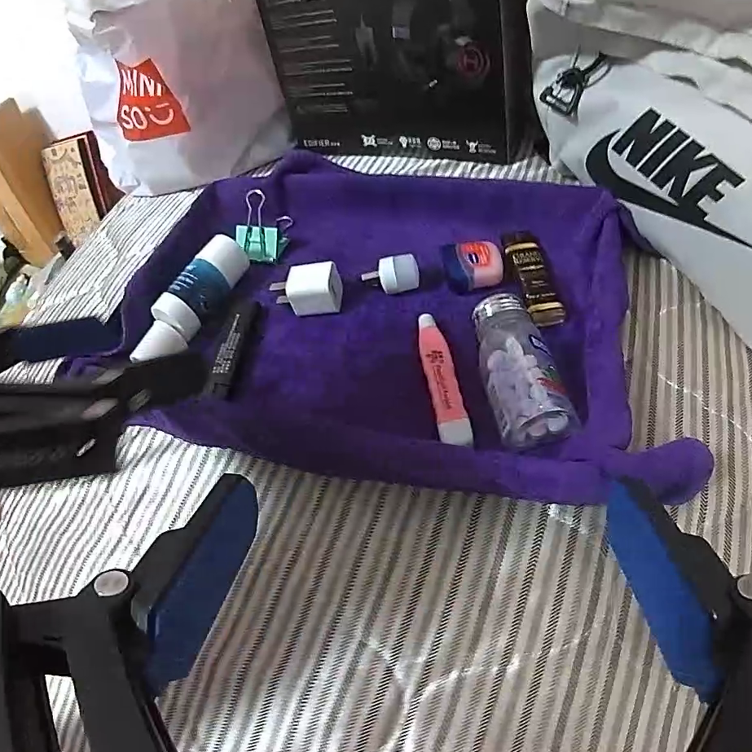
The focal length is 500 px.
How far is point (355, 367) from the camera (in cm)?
28.9
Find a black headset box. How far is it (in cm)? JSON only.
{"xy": [393, 11], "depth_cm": 32.2}
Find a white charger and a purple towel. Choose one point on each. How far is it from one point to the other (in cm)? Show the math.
White charger: pixel (311, 288), depth ≈ 30.0 cm
Purple towel: pixel (330, 394), depth ≈ 28.0 cm
Gap in the image plane ≈ 6.5 cm
Depth gap = 30.0 − 28.0 = 2.0 cm
Distance = √(gap in the image plane² + depth gap²) = √(6.5² + 2.0²) = 6.8 cm
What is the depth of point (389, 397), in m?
0.274
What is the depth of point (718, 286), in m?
0.264
